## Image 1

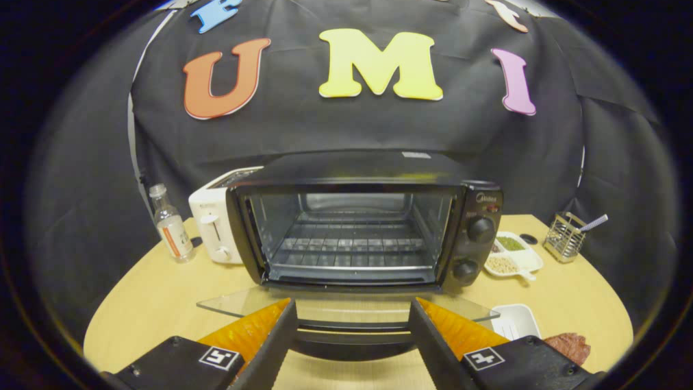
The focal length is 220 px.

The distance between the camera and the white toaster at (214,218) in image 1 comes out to 32.1 cm.
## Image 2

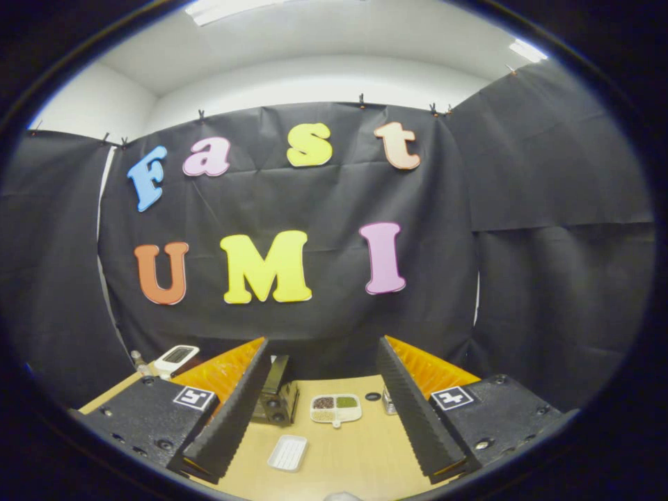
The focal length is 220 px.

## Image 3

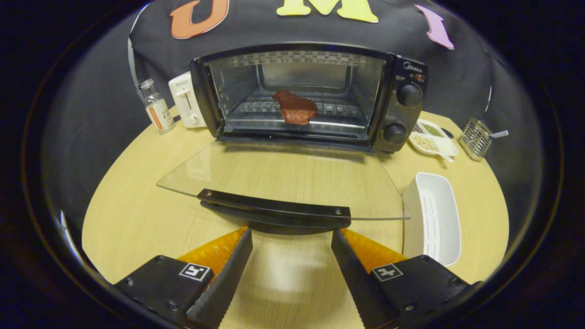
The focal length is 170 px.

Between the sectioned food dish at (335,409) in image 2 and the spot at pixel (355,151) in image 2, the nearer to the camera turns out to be the sectioned food dish at (335,409) in image 2.
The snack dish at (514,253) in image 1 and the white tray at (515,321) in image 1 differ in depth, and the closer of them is the white tray.
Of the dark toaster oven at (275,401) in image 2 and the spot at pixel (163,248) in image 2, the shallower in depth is the dark toaster oven at (275,401) in image 2.
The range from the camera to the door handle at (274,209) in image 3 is 13.4 cm.
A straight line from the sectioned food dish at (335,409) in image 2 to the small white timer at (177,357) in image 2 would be 60.8 cm long.
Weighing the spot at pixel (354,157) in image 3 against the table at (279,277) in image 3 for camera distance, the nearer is the table at (279,277) in image 3.
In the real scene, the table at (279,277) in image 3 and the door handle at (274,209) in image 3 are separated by 8.9 cm, point to point.
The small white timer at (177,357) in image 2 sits 58.5 cm from the camera.
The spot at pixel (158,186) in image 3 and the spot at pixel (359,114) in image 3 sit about 40.8 cm from each other.
